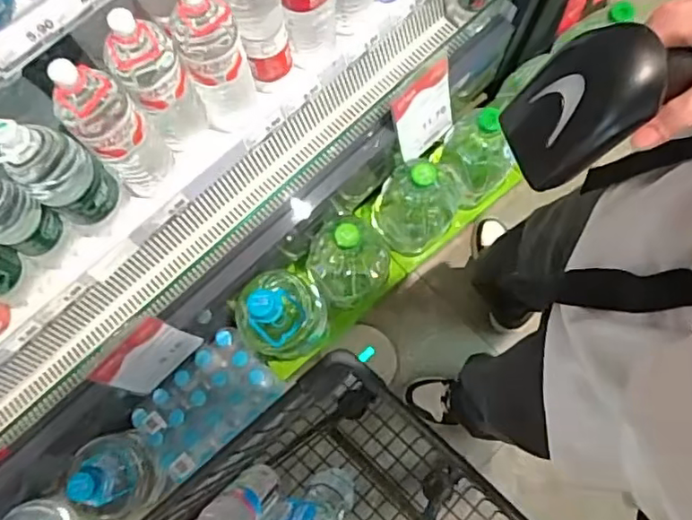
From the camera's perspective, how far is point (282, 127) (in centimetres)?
111.2

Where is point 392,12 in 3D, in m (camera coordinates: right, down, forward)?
(0.090, -0.481, 1.142)

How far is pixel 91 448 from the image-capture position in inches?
43.62

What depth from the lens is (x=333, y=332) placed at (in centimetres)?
134.9

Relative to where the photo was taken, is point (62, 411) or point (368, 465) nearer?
point (368, 465)

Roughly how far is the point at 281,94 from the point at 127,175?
0.318 meters

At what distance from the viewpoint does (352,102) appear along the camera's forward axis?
46.12 inches

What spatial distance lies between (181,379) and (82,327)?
0.224 m

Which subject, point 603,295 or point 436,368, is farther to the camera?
point 436,368

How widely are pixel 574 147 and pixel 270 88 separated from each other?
0.829m

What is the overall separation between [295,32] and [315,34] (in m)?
0.039

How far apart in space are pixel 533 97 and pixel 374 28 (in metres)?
0.839

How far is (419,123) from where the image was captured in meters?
1.178

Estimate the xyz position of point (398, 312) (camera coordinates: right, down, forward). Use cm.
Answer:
(12.3, 12.3, 138.2)

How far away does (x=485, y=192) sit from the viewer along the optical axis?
1.305 m

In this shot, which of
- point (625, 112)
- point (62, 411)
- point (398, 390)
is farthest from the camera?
point (398, 390)

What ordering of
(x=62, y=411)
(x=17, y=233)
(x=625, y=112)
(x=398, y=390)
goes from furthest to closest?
(x=398, y=390), (x=62, y=411), (x=17, y=233), (x=625, y=112)

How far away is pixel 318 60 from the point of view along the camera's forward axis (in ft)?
3.599

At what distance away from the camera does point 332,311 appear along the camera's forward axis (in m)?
1.312

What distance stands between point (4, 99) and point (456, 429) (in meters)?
1.037

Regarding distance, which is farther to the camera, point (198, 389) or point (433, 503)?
point (198, 389)

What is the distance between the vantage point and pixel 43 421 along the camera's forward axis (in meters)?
1.000

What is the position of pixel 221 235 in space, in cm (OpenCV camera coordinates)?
(-23.8, -4.7, 113.1)
